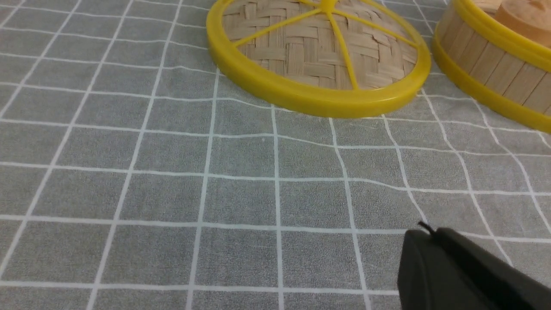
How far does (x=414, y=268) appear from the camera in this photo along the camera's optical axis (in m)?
0.10

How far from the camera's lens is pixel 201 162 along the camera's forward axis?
0.865 feet

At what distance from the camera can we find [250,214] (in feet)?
0.79

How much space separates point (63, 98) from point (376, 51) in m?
0.26

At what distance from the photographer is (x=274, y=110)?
0.32m

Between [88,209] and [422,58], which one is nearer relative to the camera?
[88,209]

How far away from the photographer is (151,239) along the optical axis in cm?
21.8

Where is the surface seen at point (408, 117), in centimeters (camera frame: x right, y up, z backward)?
(11.3, 3.6, -33.5)

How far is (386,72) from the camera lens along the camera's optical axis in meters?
0.34

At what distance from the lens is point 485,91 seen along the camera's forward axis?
14.21 inches

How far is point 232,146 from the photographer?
0.28 metres

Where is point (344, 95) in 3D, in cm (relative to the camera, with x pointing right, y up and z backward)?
(5.4, 5.2, -31.5)

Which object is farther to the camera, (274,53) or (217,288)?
(274,53)

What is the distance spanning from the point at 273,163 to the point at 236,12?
0.17 meters

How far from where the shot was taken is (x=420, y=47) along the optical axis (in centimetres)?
38.8

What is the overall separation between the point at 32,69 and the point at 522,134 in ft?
1.35

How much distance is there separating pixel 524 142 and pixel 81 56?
383 millimetres

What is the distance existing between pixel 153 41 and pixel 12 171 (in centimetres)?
17.3

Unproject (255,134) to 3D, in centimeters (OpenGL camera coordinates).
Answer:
(-1.6, 1.9, -29.1)

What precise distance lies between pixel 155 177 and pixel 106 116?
0.227 ft
